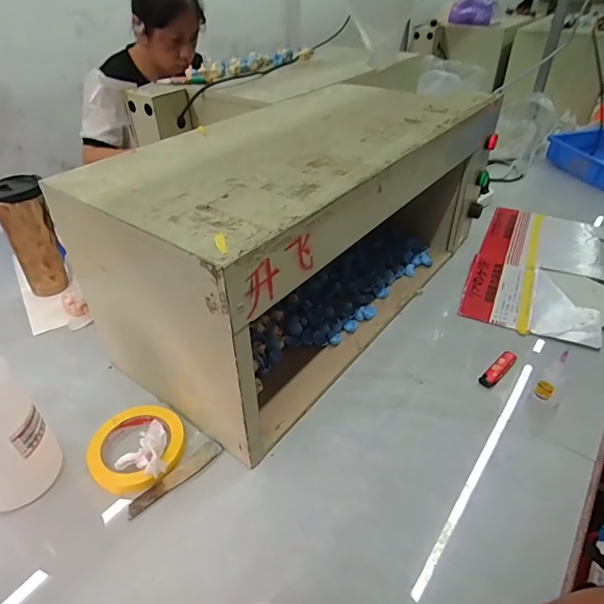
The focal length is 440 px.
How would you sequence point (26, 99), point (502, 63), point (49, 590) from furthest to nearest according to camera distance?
point (26, 99) > point (502, 63) > point (49, 590)

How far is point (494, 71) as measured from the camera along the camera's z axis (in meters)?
1.40

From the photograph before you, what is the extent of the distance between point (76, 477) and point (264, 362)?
260 mm

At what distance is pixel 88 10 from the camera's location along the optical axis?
1872mm

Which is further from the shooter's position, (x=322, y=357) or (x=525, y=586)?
(x=322, y=357)

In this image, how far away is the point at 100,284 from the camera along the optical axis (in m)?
0.51

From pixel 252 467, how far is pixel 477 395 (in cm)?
30.7

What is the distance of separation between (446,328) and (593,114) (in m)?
1.04

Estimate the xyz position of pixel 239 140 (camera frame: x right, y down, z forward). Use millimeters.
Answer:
(-79, -202, 545)

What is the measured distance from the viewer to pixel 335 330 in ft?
2.15

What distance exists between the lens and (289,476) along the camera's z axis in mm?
501

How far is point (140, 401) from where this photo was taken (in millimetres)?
595

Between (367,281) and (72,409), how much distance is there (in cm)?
48.8

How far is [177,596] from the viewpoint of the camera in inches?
16.19

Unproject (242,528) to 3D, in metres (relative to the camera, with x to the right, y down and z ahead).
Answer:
(-0.063, 0.238, 0.457)

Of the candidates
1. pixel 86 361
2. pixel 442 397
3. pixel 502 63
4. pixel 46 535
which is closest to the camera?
pixel 46 535

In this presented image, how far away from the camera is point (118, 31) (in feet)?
6.44

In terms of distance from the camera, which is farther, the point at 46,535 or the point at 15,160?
the point at 15,160

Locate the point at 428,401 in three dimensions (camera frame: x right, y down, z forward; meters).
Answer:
(0.167, 0.132, 0.574)

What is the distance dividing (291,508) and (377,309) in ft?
1.12

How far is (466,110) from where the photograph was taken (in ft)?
2.15

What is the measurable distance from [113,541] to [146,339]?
0.21m

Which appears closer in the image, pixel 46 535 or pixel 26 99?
pixel 46 535
